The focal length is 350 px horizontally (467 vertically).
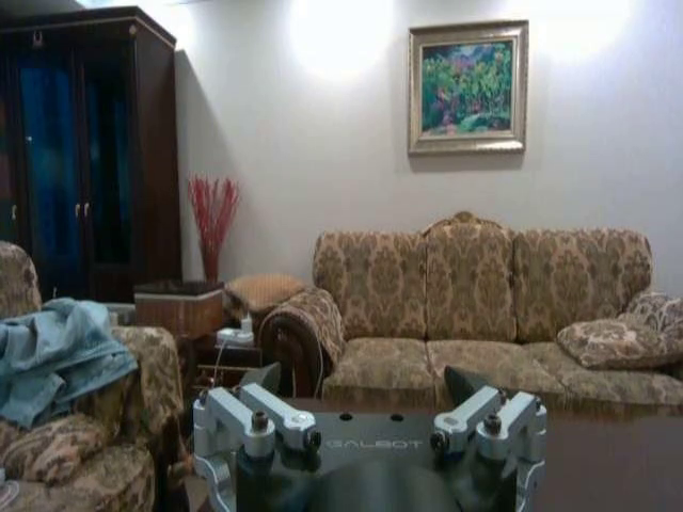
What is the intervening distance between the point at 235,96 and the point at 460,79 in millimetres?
1731

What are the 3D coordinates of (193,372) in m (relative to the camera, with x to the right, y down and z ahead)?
(-0.661, 0.371, 1.492)

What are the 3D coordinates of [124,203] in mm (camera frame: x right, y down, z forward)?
(-1608, -300, 2490)

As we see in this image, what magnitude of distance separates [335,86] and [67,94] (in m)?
1.954

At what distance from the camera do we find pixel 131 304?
7.594 feet

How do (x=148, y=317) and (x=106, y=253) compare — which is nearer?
(x=148, y=317)

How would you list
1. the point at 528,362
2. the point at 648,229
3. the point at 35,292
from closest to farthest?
the point at 35,292 < the point at 528,362 < the point at 648,229

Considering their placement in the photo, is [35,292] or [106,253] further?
[106,253]

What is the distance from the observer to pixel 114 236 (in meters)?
2.516

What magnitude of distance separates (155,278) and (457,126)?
2.416 meters

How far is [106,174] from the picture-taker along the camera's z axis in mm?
2496

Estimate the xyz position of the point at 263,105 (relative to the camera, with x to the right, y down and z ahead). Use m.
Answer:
(-0.656, -0.908, 2.725)

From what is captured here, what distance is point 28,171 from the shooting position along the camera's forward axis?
2.593 metres

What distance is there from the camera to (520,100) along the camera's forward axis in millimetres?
2435

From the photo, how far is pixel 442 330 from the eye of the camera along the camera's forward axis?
7.177 feet

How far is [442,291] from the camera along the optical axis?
223.2cm

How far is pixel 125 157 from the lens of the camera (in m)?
2.461

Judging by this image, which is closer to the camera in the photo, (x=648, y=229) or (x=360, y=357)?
(x=360, y=357)

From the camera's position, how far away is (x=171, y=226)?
277.3 cm

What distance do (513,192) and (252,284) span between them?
1901 mm

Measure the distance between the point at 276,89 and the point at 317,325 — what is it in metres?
1.565

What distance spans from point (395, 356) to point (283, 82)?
1.809m

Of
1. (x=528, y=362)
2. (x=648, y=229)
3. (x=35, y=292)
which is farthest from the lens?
(x=648, y=229)
